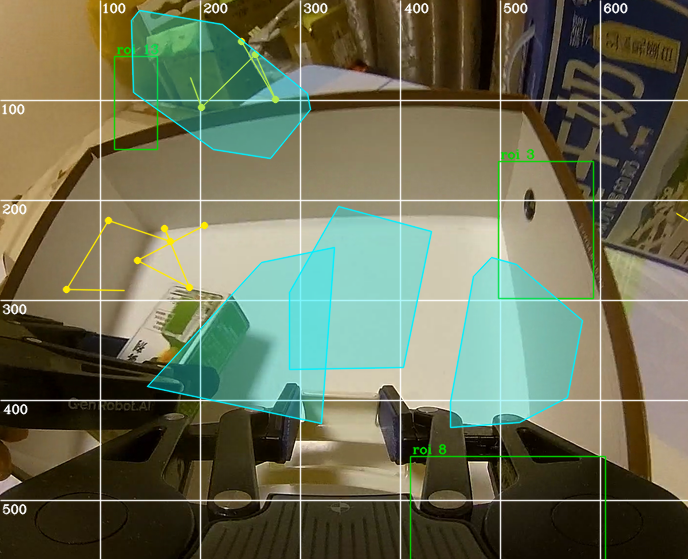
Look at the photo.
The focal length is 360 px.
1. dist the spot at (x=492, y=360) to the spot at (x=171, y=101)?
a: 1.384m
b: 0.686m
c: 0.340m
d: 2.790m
a
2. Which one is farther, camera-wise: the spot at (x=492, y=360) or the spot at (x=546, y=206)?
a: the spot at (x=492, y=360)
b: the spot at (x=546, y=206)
a
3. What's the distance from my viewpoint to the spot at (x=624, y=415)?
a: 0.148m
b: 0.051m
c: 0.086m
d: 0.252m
c
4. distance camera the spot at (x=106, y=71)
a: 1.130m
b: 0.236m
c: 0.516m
a
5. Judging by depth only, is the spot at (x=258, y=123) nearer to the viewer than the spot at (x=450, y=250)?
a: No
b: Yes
b
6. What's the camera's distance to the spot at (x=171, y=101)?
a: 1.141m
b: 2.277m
a
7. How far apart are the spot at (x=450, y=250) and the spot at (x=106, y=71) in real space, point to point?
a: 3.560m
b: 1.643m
b
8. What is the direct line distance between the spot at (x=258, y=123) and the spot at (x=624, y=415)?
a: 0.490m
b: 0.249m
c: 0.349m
b
